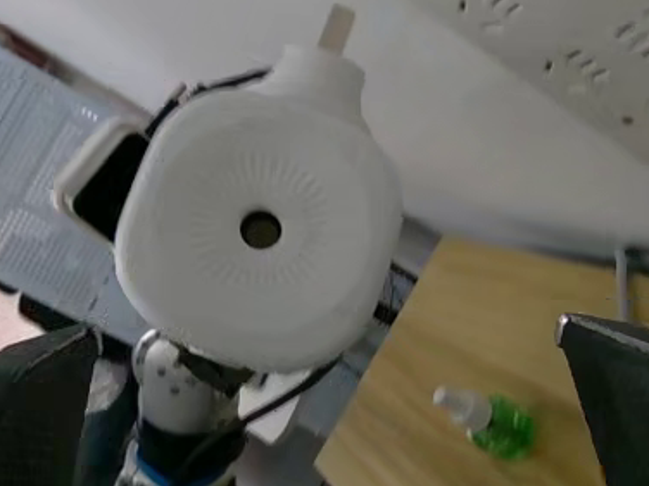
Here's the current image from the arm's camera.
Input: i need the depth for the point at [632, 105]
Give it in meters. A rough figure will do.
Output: 0.30 meters
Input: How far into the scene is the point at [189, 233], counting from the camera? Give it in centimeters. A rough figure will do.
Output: 12 centimeters
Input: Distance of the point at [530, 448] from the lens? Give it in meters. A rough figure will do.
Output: 0.55 meters
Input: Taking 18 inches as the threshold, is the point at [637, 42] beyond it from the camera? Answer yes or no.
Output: no
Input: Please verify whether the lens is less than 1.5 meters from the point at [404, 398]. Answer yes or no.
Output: yes
